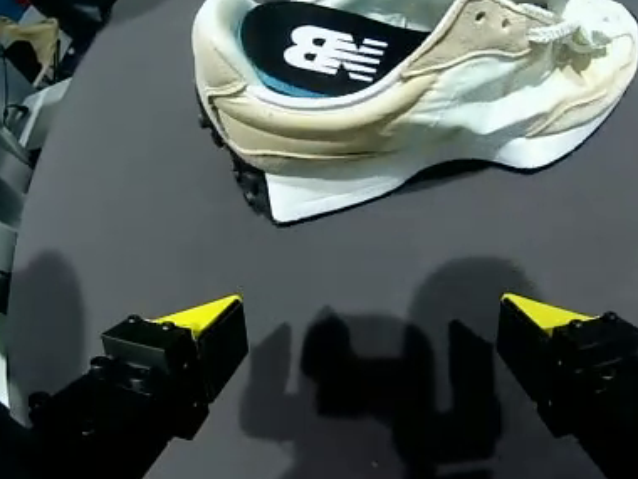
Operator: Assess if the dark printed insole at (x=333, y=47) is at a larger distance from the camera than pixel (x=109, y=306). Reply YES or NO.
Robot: NO
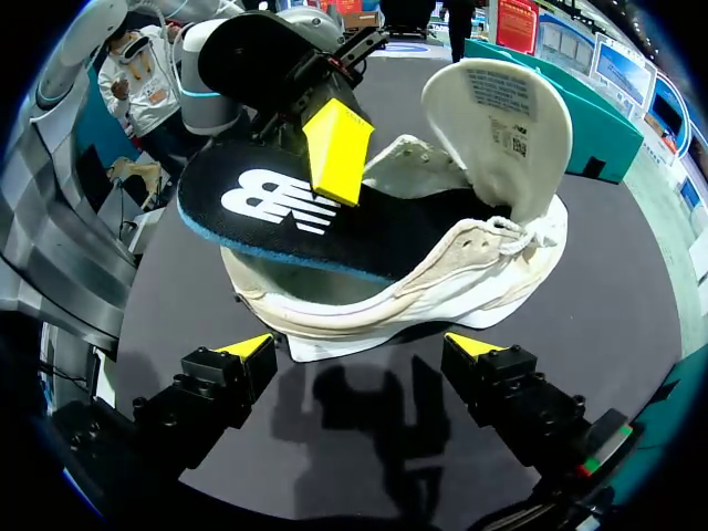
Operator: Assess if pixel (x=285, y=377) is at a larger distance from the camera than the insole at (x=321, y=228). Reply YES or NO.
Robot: YES
